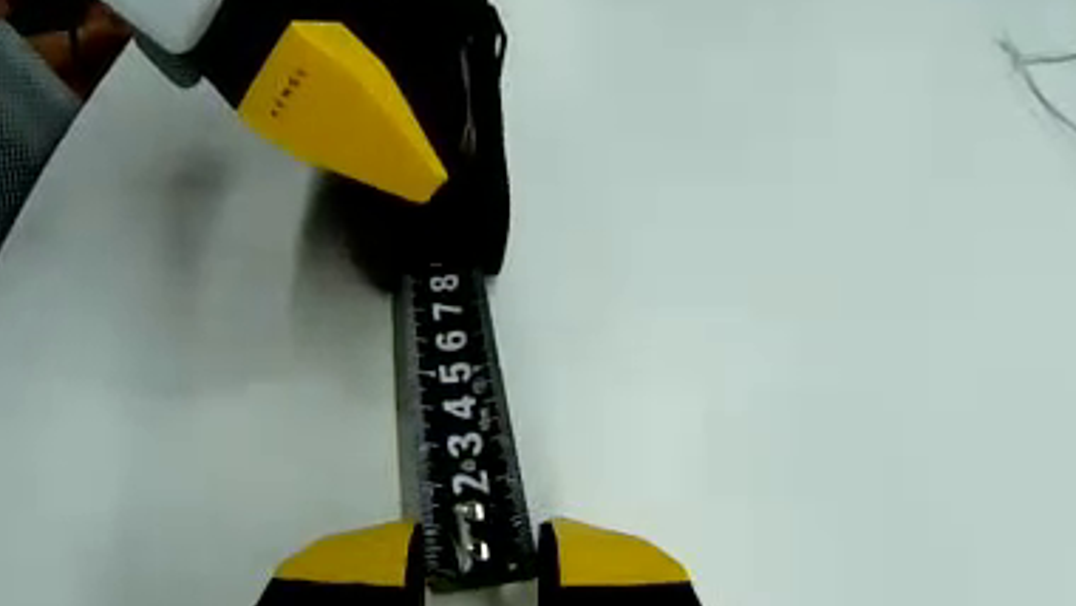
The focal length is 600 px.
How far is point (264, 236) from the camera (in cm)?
19.5
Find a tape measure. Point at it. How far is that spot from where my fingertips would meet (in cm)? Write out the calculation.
Where the fingertips would meet: pixel (500, 500), depth ≈ 12.5 cm
Tape measure: pixel (460, 468), depth ≈ 12.1 cm
Forward = object depth - fingertip depth = 12.1 - 12.5 = -0.4 cm
Right of the fingertips ≈ -0.9 cm
Down from the fingertips ≈ -1.0 cm
Total distance = √(forward² + right² + down²) = √((-0.4)² + (-0.9)² + (-1.0)²) = 1.4 cm
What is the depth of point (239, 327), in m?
0.171
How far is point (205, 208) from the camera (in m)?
0.205
